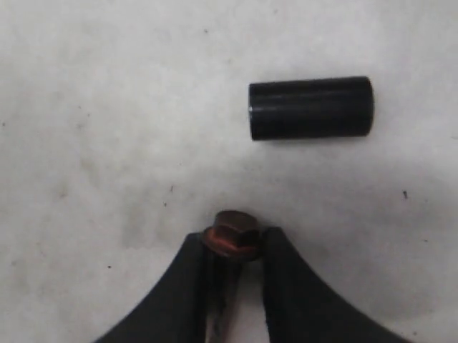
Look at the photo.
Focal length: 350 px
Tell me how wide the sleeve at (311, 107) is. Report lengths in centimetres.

1.7 cm.

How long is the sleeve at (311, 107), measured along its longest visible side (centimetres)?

3.5 cm.

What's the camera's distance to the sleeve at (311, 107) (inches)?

3.9 in.

